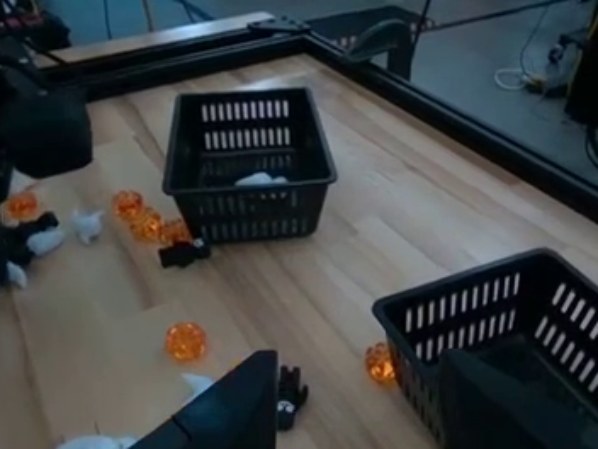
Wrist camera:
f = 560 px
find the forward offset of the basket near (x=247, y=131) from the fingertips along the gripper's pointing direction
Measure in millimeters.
368 mm from the fingertips.

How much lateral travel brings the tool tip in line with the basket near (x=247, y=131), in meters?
I'd say 0.062 m to the left.

